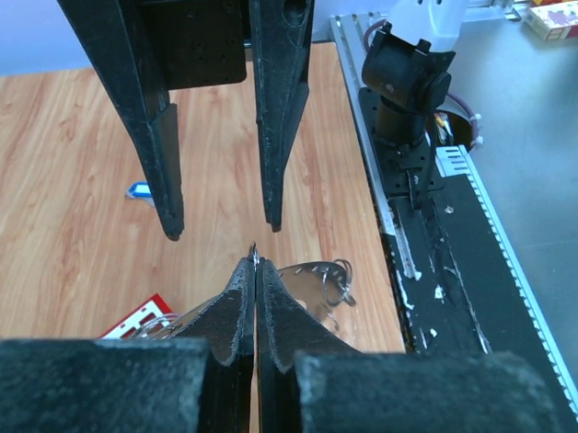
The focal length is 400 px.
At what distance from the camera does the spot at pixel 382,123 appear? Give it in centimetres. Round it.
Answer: Estimated at 51 cm.
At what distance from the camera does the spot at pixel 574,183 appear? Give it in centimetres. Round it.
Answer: Estimated at 50 cm.
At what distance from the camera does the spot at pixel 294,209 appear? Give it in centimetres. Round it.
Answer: Estimated at 49 cm.
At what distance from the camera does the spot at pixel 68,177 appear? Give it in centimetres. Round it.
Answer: Estimated at 53 cm.
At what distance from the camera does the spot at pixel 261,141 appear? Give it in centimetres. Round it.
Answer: Estimated at 14 cm.
